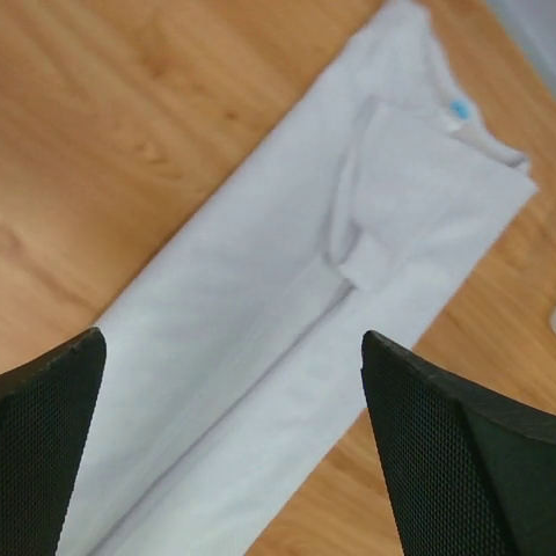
how far till the fingertips are even with the white cloth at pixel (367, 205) -> Approximately 235 mm.
Compute the lateral displacement of the white cloth from the center of the fingertips. -> 119 mm to the right.
